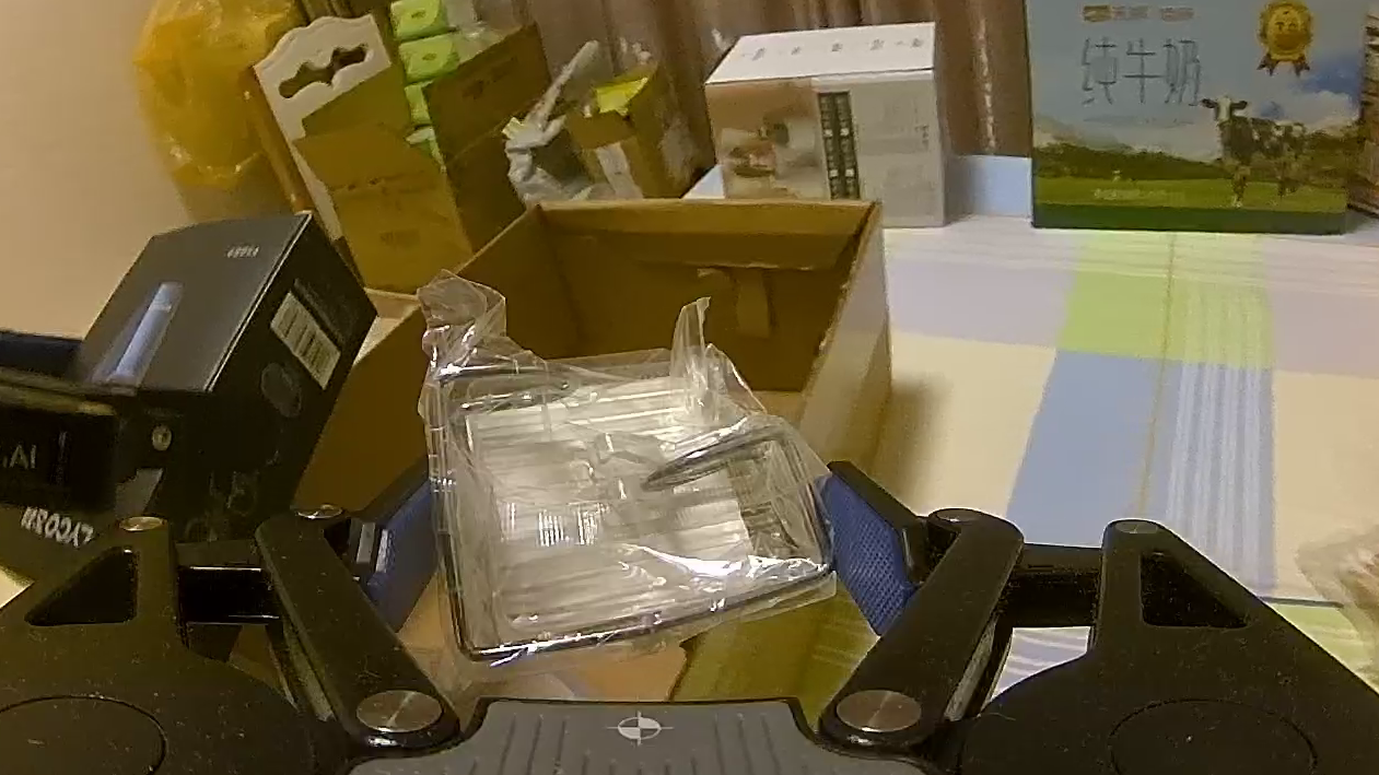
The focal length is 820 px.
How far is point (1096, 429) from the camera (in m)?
0.397
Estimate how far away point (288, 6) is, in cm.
142.5
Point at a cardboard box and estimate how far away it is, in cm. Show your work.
Location: (837, 113)
Edge pixels: (714, 139), (941, 123)
Apparent size = √((941 − 714)² + (139 − 123)²) = 228 px
Real size ≈ 17.9 cm
Depth = focal length × real size ÷ apparent size = 820 × 17.9 ÷ 228 = 64.4 cm
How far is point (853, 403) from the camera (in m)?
0.359
